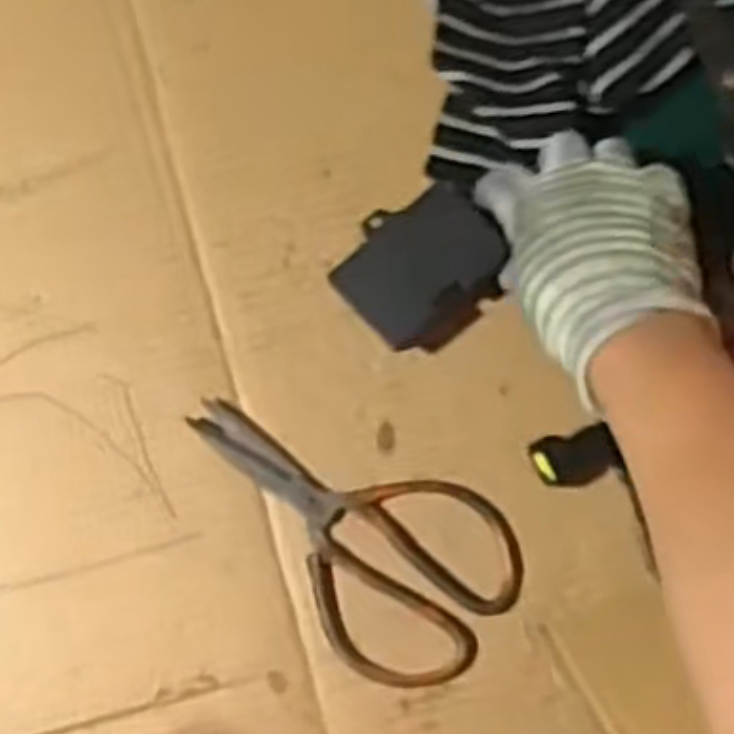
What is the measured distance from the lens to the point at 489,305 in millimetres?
656

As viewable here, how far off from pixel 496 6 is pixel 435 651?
35.2 centimetres

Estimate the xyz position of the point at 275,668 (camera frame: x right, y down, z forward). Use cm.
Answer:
(-4.9, 15.8, 62.2)

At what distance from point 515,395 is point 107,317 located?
22.4 centimetres

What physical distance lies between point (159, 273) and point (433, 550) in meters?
0.210

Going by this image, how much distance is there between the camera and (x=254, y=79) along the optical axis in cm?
68.1

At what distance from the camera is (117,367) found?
0.641 metres

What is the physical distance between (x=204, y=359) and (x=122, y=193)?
10.5 cm

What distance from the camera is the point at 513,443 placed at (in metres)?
0.648

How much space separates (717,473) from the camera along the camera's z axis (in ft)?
1.353

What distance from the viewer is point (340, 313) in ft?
2.139

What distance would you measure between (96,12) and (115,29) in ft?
0.049

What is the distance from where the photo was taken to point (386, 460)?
0.644 metres

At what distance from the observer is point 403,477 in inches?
25.32

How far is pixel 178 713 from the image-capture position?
2.017 feet

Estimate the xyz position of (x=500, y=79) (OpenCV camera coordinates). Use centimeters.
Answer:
(7.0, -15.5, 67.0)

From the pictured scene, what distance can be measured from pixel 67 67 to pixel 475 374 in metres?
0.287

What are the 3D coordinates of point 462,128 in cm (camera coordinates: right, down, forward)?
(5.0, -12.9, 67.0)
